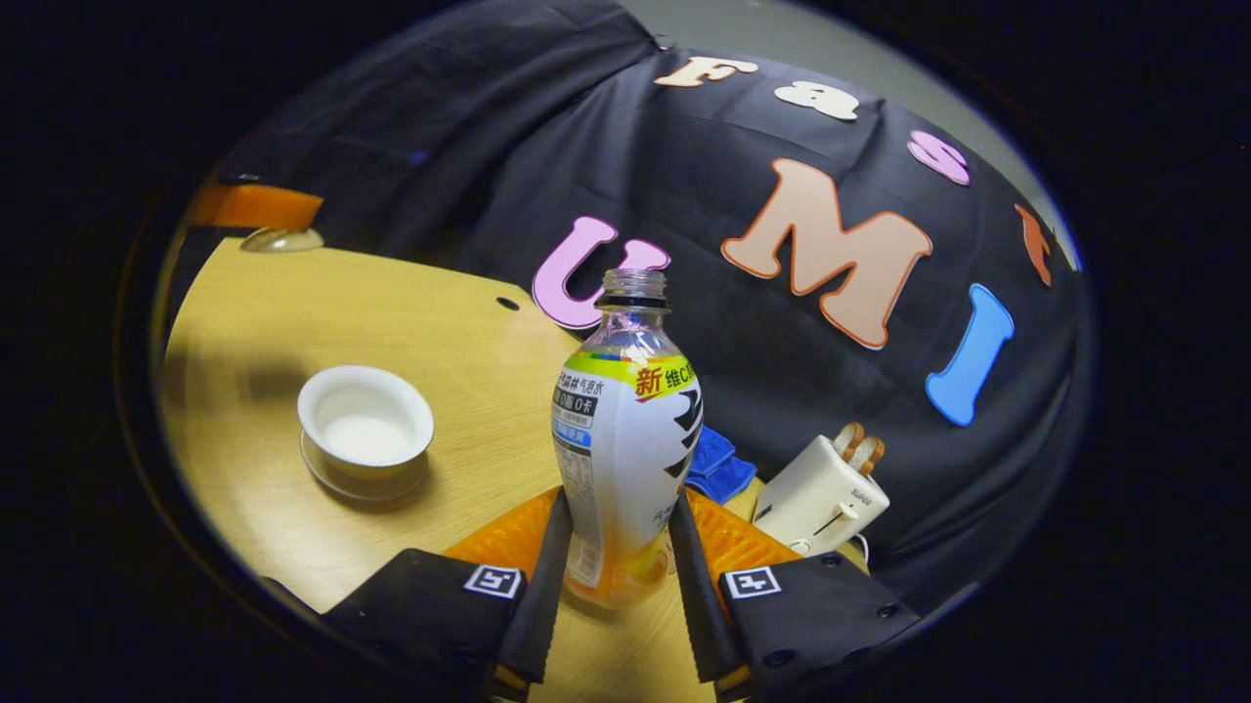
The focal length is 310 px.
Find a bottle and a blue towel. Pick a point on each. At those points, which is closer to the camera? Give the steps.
Bottle: at (627, 398), depth ≈ 8.9 cm
Blue towel: at (718, 476), depth ≈ 38.9 cm
Comparison: 8.9 < 38.9
Closer: bottle
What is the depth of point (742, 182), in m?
0.532
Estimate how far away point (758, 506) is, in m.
0.348
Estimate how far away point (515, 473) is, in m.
0.235
